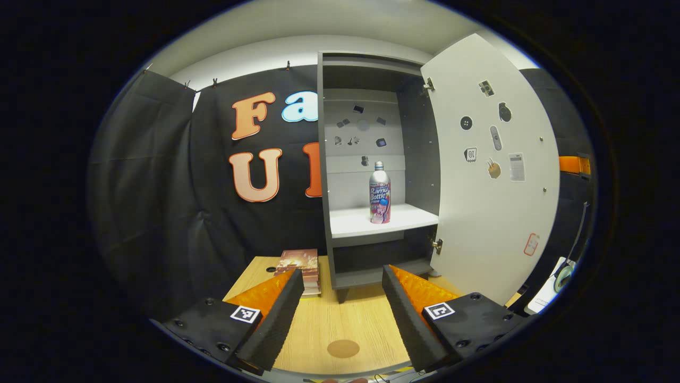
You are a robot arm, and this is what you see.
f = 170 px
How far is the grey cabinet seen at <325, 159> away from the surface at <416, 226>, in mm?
Just about 337 mm.
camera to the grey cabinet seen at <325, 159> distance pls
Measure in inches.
The grey cabinet seen at <325, 159> sits about 16 in away.
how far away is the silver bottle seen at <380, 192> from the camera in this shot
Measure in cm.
49 cm, roughly.
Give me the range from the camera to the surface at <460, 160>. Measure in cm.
About 38 cm from the camera.
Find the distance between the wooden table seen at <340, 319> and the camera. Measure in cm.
Looks like 43 cm.
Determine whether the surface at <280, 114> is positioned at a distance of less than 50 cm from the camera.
No
